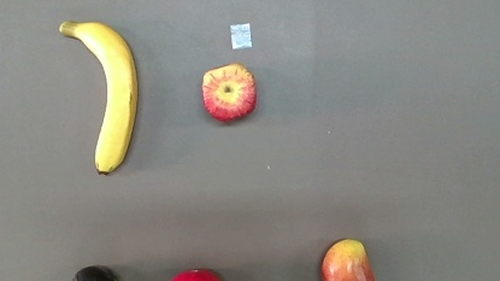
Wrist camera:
### How distant is the apple at x=229, y=93 from the banana at x=101, y=39?
17 cm.

### 3 cm of clearance, enough for the apple at x=229, y=93? (yes/no)
No.

